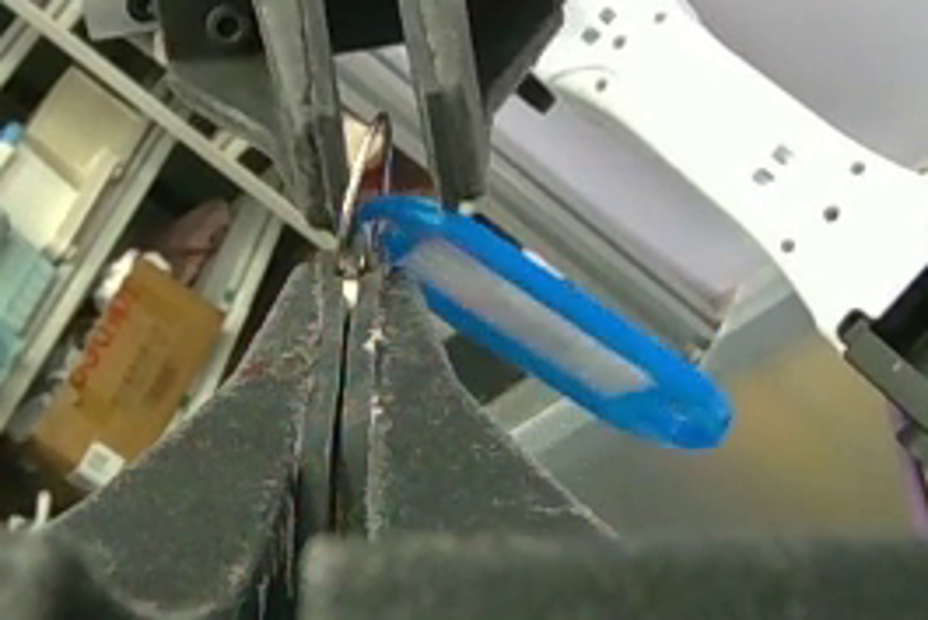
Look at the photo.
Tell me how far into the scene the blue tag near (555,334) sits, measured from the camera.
Its depth is about 6.2 inches.

